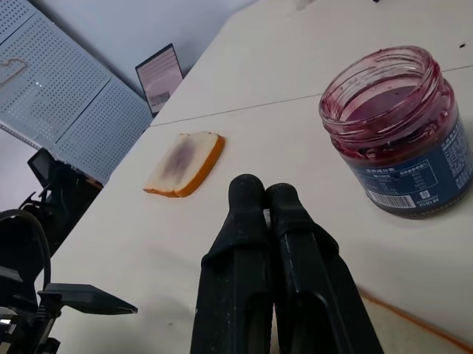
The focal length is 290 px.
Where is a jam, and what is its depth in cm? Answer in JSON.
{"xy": [392, 119], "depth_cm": 12.6}
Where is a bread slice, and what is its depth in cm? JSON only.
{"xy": [186, 165], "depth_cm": 39.2}
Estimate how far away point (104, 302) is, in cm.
20.6
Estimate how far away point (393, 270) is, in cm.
16.0
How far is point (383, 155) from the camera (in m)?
0.14
